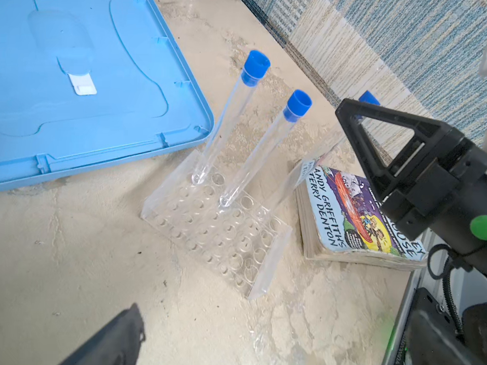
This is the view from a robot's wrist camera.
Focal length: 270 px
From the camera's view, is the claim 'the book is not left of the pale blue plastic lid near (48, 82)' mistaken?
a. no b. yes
a.
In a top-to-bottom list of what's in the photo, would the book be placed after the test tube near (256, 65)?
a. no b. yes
b.
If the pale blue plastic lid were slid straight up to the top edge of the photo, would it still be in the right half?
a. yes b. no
b.
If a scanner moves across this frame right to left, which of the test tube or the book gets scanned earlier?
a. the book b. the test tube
a.
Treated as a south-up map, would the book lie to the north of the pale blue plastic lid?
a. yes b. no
a.
